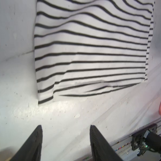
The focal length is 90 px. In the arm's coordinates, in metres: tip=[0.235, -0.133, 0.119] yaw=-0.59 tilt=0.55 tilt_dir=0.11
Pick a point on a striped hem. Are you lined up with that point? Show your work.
Striped hem: pixel (80, 86)
Where the gripper would land: (48, 104)
Offset right in the picture: about 0.086 m
Offset up in the picture: about 0.019 m
Picture right, in the arm's axes = (cos(yaw), sin(yaw)) = (cos(-0.59), sin(-0.59)) = (0.831, -0.556)
Picture up, in the arm's axes = (-sin(yaw), cos(yaw)) = (0.556, 0.831)
Move = offset right * picture right + offset up * picture up = 0.086 * (0.831, -0.556) + 0.019 * (0.556, 0.831) = (0.082, -0.032) m
New position = tip + move = (0.235, -0.133) + (0.082, -0.032) = (0.317, -0.165) m
Distance to move = sqrt(0.082^2 + (-0.032)^2) = 0.088 m
Lined up (within 0.02 m)? 0.088 >= 0.02, so no
